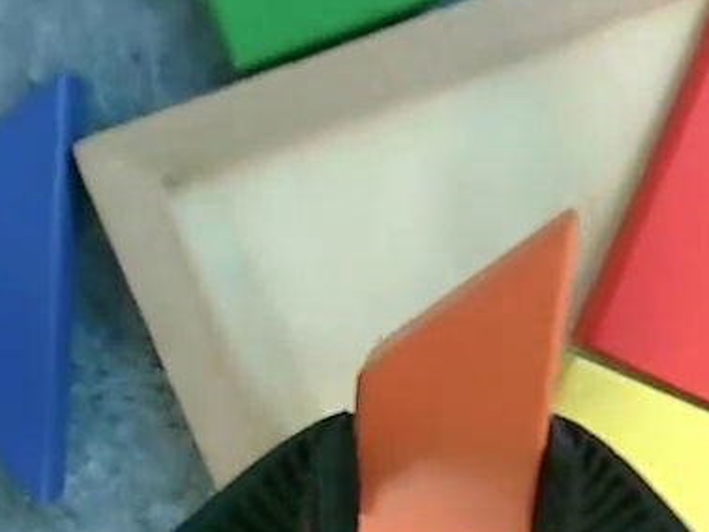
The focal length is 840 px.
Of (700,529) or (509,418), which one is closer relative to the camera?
(509,418)

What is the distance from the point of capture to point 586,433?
0.363 ft

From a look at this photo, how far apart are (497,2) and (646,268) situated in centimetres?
4.9

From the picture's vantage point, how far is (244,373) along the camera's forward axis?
136 mm

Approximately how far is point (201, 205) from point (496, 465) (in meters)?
0.064

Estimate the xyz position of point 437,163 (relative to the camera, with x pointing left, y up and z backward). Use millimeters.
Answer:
(-14, 17, -141)

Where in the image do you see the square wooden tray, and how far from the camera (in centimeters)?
(407, 62), 13.4 centimeters

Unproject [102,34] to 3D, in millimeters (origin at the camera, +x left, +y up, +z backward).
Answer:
(39, 37, -141)

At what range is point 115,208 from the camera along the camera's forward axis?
0.132 meters

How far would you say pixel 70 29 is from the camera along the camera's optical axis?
0.463 feet

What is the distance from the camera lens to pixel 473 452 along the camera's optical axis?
0.358ft

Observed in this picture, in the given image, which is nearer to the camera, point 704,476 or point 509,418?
point 509,418

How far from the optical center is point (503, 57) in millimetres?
137

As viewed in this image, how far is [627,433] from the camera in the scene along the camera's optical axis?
135 millimetres

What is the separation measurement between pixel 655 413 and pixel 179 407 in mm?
77

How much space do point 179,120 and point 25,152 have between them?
22 mm

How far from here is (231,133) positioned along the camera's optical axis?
13.3cm
